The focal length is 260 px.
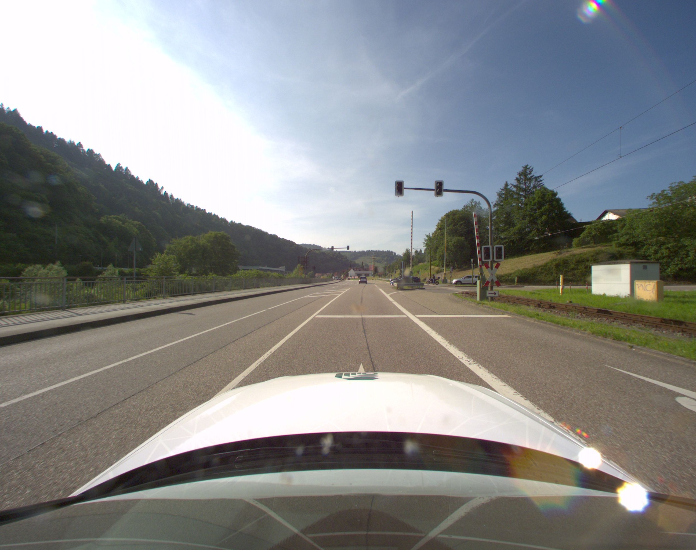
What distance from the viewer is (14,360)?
4.79m

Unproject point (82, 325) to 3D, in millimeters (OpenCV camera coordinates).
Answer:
(-7751, 1465, 7464)

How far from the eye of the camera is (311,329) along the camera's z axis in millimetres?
7333

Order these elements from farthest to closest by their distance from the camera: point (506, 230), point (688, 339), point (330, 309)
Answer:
point (506, 230) > point (330, 309) > point (688, 339)

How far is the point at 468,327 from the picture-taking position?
24.1ft

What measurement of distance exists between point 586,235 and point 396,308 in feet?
173

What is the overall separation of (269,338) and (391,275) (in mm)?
74365

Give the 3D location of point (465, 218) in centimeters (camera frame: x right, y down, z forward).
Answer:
(3070, -1488, 7121)

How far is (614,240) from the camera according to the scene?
43.6 m

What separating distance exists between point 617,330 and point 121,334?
1233cm

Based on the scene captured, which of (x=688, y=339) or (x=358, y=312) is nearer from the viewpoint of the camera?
(x=688, y=339)

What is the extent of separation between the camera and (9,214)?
79009 millimetres

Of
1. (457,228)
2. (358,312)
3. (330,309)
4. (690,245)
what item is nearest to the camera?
(358,312)

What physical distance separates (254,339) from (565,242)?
226 feet

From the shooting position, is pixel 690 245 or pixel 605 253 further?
pixel 605 253

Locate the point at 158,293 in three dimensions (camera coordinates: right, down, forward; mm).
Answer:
(-10528, 1067, 14060)

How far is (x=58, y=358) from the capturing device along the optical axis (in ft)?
16.1

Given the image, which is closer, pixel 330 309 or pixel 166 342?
pixel 166 342

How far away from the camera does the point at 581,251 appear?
44.2m

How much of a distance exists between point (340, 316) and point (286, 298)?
363 inches

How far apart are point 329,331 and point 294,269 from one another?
4250cm

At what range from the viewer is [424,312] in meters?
10.4

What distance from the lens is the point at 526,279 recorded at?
42.7 metres
